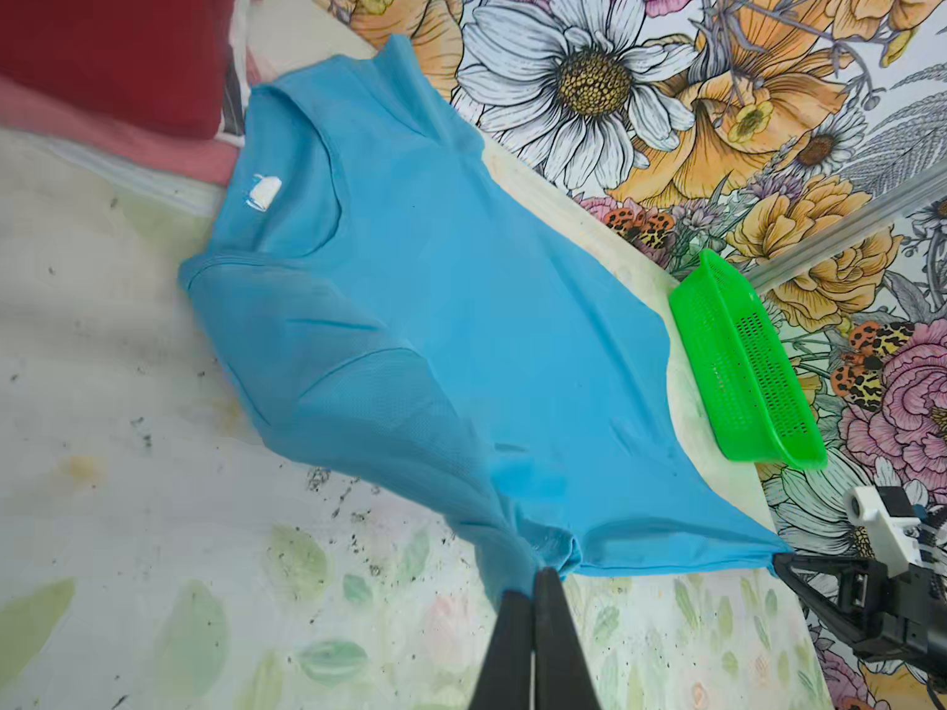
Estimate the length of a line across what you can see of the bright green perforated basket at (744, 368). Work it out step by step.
Actual span ≈ 32.3 cm
Edge pixels: (699, 261), (778, 462)
Span in pixels = √((778 - 699)² + (462 - 261)²) = 216 px
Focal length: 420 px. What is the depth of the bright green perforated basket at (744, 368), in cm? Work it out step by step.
Depth = focal length × actual span / span in pixels = 420 × 32.3 / 216 = 62.8 cm
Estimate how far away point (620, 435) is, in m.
0.468
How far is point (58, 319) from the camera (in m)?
0.207
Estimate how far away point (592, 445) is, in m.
0.423
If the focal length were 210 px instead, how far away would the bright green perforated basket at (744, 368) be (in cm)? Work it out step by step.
Depth = focal length × actual span / span in pixels = 210 × 32.3 / 216 = 31.4 cm
